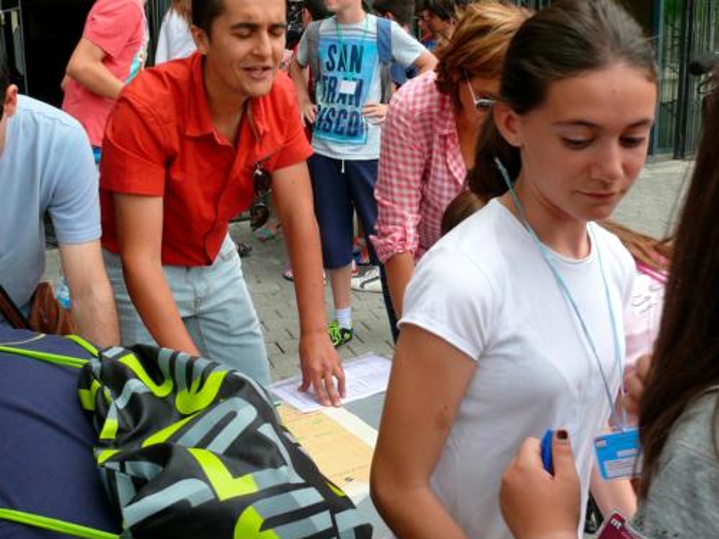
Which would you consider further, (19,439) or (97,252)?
(97,252)

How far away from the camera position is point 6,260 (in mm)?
2389

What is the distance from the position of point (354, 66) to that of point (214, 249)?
232 centimetres

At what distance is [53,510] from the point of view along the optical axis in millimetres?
1379

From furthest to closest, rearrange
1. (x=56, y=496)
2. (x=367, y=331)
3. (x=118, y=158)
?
1. (x=367, y=331)
2. (x=118, y=158)
3. (x=56, y=496)

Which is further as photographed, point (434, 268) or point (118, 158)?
point (118, 158)

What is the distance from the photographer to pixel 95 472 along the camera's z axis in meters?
1.46

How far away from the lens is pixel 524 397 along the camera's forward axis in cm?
141

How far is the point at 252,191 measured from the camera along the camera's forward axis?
273 cm

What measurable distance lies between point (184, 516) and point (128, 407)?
28 cm

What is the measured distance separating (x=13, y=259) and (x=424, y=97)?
1.19 meters

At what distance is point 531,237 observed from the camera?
1.49 meters

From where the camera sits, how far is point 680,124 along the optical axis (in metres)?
9.12

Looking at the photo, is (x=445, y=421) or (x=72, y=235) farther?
(x=72, y=235)

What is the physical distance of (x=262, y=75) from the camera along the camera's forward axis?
2439 millimetres

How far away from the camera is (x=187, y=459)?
1383mm

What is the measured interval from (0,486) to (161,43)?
4.22 meters

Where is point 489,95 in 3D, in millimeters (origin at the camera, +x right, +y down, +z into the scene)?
(333, -446, 2417)

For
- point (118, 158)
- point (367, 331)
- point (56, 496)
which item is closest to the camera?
point (56, 496)

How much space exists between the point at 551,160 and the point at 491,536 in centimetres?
61

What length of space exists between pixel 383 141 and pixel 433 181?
0.19 m

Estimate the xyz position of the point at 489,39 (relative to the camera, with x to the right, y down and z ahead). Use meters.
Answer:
(0.33, -0.58, 2.37)

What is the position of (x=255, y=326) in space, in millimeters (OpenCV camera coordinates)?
(-327, 180, 2946)
